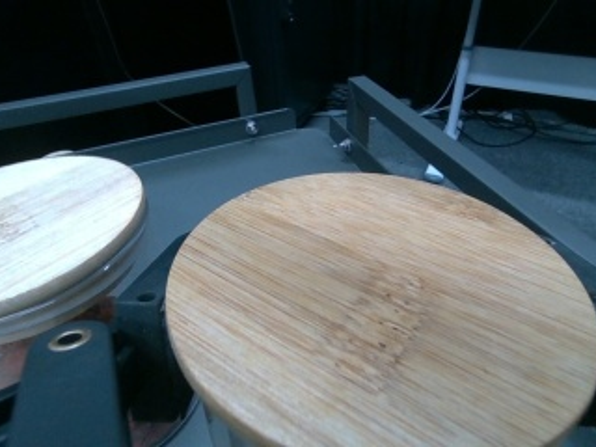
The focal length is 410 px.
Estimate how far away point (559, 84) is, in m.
1.517
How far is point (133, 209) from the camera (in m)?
0.108
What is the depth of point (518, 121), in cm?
185.3
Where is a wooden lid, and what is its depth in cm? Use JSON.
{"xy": [382, 319], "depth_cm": 6.0}
